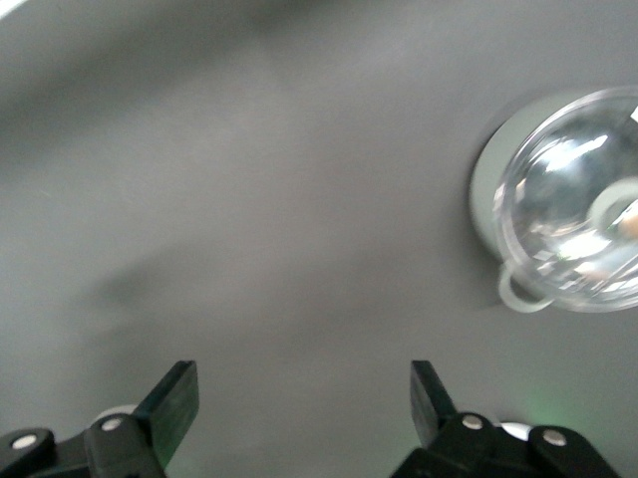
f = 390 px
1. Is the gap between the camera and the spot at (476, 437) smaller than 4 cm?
No.
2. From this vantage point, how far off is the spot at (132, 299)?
It's roughly 69.1 cm from the lens.
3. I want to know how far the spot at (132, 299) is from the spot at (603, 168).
Looks like 74.2 cm.
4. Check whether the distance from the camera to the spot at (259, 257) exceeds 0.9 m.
No.
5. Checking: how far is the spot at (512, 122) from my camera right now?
Roughly 48.1 cm from the viewpoint.
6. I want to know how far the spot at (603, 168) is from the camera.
Roughly 45.4 cm.
